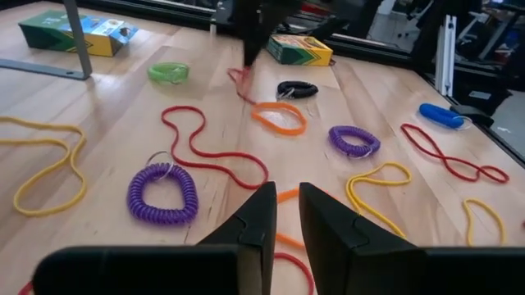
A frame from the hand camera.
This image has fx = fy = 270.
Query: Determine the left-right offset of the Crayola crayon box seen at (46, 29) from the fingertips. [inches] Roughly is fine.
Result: Left 11 in.
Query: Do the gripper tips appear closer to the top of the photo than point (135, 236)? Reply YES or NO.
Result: YES.
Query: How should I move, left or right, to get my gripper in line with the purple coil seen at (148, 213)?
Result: Left.
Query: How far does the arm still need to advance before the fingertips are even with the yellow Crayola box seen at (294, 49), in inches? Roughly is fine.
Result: 14 in.
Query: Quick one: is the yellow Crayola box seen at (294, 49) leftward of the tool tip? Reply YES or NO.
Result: NO.
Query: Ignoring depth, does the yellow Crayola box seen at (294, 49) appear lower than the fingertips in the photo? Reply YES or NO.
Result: NO.
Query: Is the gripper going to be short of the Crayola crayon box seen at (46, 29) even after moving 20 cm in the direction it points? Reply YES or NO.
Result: YES.
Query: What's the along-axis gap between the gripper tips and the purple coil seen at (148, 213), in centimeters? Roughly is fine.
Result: 5 cm.
